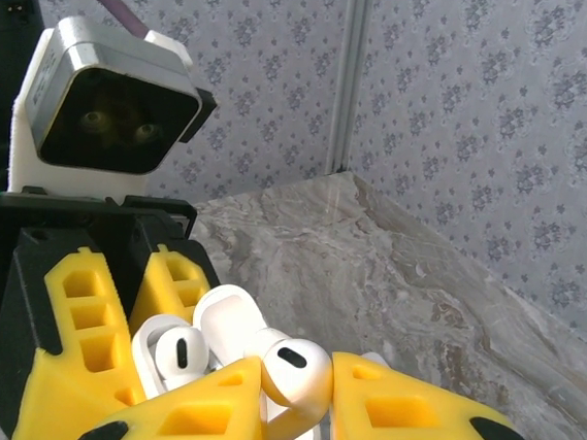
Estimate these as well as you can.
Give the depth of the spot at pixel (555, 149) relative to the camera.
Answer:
546 mm.
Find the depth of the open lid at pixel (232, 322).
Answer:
125 mm.
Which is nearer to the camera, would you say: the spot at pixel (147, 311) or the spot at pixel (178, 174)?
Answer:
The spot at pixel (147, 311).
